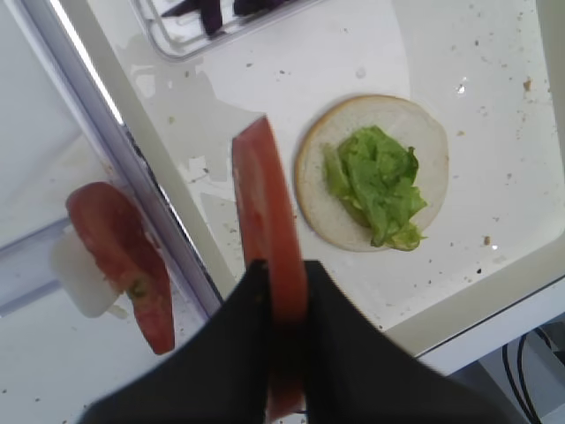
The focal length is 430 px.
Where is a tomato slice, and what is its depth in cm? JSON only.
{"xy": [107, 221], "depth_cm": 19.3}
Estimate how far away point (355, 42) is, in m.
0.239
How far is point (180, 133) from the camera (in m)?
0.232
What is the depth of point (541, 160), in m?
0.292
